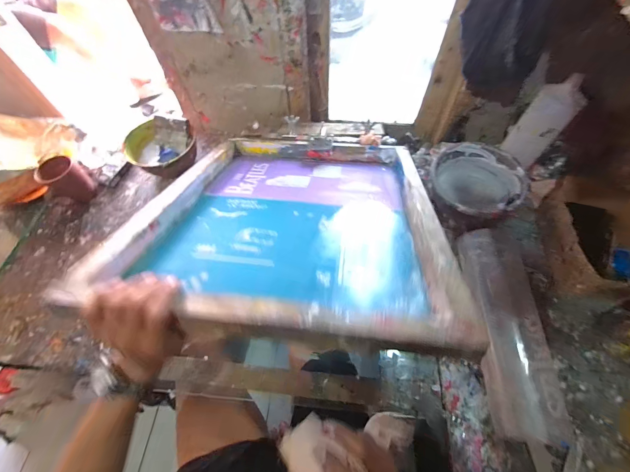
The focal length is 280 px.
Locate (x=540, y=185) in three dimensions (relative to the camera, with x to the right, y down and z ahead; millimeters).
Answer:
(547, -123, 687)

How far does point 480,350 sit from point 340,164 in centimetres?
52.3

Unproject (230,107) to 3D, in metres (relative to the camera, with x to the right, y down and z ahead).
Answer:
(-0.248, -0.380, 0.833)

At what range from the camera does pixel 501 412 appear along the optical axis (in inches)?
17.10

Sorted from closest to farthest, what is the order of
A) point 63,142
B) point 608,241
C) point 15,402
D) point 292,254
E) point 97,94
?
point 292,254 < point 608,241 < point 63,142 < point 15,402 < point 97,94

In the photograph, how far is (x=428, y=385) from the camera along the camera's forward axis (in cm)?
49.7

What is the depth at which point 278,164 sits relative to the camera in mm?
694

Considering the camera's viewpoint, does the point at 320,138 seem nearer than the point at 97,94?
Yes

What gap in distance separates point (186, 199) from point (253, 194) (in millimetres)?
123

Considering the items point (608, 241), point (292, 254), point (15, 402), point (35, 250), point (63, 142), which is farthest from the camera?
point (15, 402)

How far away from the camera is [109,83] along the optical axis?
1.834 metres

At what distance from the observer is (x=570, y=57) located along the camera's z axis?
646mm

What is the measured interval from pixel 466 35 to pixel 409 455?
81.1cm

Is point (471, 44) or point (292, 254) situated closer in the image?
point (292, 254)

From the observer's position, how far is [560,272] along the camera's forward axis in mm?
548

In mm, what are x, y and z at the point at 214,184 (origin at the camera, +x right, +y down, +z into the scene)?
(-210, -107, 593)

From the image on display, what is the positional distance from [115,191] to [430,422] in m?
0.862

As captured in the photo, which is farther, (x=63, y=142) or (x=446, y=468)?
(x=63, y=142)

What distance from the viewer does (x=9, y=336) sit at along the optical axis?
55.8 cm

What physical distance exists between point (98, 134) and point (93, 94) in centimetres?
23.6

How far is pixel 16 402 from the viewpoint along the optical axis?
0.836m

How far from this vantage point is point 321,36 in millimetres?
718

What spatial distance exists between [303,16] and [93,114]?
5.890ft
